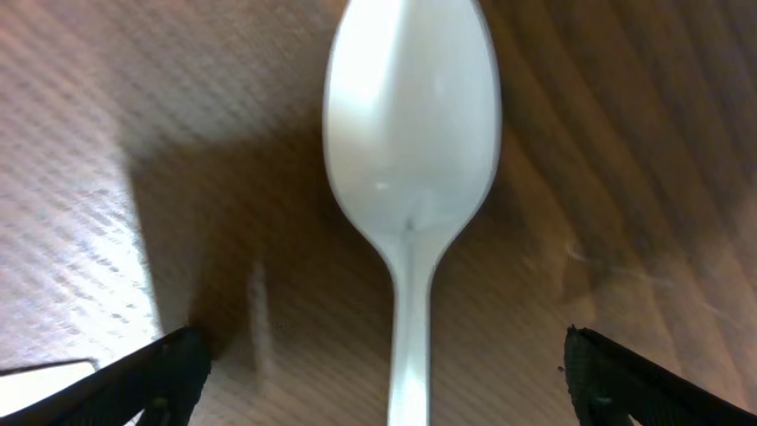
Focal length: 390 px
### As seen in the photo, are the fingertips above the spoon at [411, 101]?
no

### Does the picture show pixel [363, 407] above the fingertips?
no

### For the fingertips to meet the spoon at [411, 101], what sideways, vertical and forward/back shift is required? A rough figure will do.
right 1 centimeter, up 6 centimeters, forward 1 centimeter

